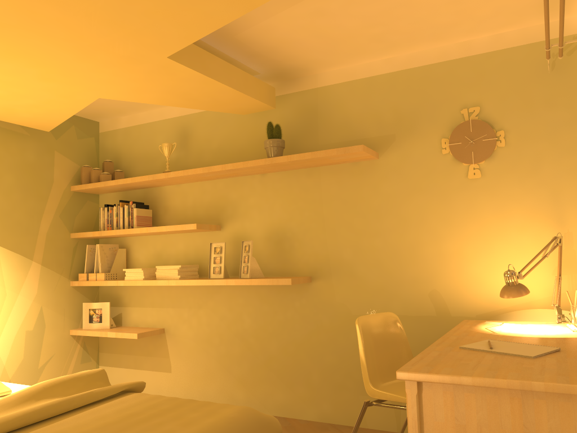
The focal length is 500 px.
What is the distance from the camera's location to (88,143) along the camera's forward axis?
14.5 feet

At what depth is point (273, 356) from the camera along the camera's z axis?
140 inches

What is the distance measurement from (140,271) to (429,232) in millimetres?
2166

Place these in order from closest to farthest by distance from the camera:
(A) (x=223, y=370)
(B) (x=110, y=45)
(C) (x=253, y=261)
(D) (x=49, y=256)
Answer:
(B) (x=110, y=45) → (C) (x=253, y=261) → (A) (x=223, y=370) → (D) (x=49, y=256)

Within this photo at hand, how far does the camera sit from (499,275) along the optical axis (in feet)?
9.51

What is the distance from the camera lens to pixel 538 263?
102 inches

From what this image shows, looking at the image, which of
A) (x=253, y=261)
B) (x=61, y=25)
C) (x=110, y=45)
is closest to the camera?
(x=61, y=25)

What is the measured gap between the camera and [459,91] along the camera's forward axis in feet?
10.1

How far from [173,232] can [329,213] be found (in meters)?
1.23

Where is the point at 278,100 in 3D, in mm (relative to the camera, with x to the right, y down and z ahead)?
(-77, -856, 3676)

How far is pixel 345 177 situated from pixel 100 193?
2.29 metres

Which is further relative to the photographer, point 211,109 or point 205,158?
point 205,158

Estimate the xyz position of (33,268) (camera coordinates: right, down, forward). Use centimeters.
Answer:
(-198, 41, 388)

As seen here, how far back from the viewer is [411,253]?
124 inches

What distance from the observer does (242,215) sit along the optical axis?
3765 mm

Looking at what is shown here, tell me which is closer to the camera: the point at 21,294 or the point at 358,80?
the point at 358,80

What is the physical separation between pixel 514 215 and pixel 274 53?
5.75 ft

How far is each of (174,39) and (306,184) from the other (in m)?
1.47

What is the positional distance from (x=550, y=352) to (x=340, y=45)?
2087 mm

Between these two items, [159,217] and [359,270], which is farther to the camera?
[159,217]

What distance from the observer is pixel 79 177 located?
4325mm

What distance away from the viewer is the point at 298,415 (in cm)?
344

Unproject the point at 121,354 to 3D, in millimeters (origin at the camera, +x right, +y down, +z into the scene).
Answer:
(-1417, 1177, 4251)
